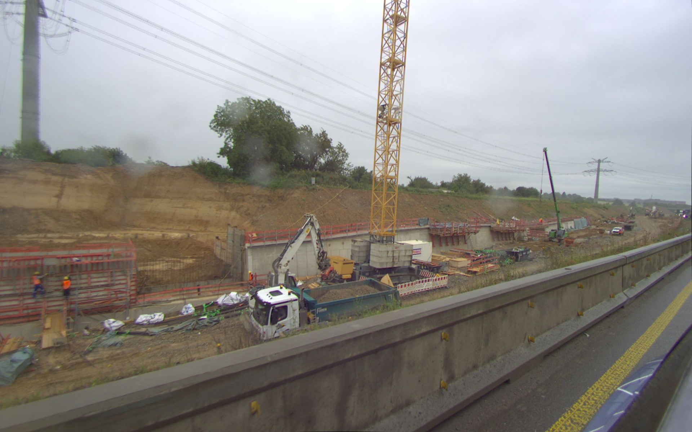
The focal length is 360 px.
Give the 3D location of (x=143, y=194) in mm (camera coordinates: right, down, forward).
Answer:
(-30080, -2603, 54474)

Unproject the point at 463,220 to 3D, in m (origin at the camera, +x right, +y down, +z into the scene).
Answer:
(22.89, 1.51, 66.95)

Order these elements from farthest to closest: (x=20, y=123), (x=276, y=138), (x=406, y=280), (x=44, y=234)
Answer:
(x=20, y=123)
(x=276, y=138)
(x=44, y=234)
(x=406, y=280)

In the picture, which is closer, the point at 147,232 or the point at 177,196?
the point at 147,232

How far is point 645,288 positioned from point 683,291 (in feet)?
2.94

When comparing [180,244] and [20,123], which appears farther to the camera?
[20,123]

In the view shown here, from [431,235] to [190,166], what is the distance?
40042 millimetres

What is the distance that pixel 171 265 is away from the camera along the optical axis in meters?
38.7

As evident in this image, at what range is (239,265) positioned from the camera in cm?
3796

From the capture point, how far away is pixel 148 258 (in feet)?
134

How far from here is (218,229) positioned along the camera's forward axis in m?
49.9

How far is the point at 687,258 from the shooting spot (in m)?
10.8

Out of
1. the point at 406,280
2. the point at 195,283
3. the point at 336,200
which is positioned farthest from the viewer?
the point at 336,200

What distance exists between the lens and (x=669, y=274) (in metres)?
8.39

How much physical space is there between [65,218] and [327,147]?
4397cm

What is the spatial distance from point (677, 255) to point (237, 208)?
4949 cm

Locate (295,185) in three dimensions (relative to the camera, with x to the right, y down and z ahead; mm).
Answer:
(-7026, -3883, 54233)

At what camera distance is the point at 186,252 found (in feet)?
147

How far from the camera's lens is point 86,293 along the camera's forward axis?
2525cm

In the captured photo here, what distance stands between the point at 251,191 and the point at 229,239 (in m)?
16.9

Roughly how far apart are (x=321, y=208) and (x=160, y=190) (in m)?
25.5

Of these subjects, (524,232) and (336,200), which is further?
(524,232)

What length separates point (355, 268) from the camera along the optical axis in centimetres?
3059
